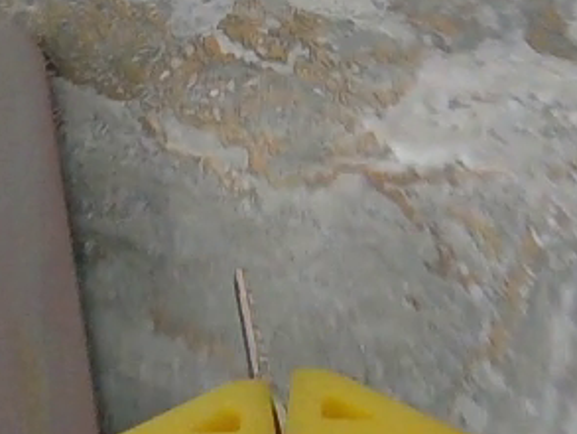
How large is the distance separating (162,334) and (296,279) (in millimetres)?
36

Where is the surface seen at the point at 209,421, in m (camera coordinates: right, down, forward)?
(-0.008, 0.021, 0.083)

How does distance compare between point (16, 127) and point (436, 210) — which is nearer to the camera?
point (16, 127)

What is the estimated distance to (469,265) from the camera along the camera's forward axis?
0.604 ft

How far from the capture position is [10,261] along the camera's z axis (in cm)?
14.9

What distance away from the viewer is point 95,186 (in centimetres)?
19.5

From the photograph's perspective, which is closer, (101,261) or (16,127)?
(16,127)

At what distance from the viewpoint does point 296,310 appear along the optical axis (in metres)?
0.189

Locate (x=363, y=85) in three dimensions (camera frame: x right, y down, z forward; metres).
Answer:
(0.018, -0.032, 0.187)

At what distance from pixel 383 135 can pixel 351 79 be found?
0.016m

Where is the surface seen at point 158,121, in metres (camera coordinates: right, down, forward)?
(-0.033, -0.024, 0.193)

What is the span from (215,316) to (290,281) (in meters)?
0.020

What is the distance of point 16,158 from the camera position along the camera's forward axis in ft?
0.524

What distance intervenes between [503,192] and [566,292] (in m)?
0.027

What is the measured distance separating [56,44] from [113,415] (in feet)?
0.313

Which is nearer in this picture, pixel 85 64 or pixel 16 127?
pixel 16 127

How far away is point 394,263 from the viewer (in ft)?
0.611

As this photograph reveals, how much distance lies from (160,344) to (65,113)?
0.063 meters

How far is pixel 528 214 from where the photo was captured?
0.183m

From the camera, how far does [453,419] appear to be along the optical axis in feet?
0.606

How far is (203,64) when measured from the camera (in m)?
0.192
